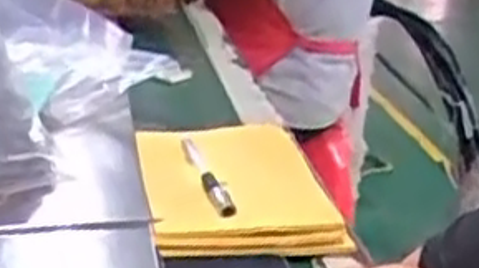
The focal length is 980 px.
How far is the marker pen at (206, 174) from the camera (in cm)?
71.5
